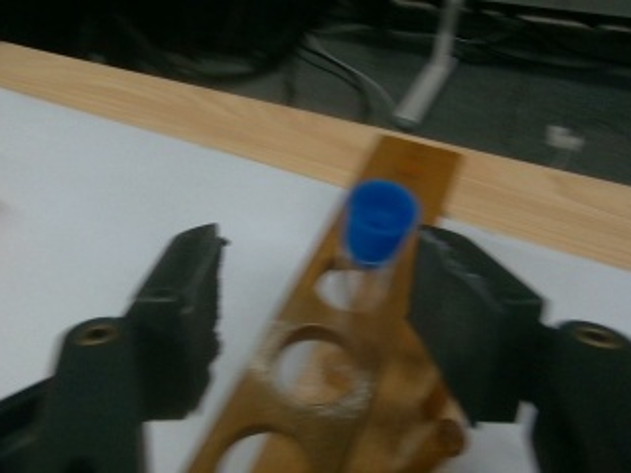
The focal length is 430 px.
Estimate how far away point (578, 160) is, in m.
1.173
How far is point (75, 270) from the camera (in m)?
0.255
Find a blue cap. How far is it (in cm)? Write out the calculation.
Position in the image: (383, 213)
Edge pixels: (353, 258), (398, 183)
Span in the image = √((398 − 353)² + (258 − 183)²) = 87 px
Physical span ≈ 2.1 cm
Depth = focal length × physical span / span in the image = 430 × 2.1 / 87 = 10.4 cm
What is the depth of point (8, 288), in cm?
25.1
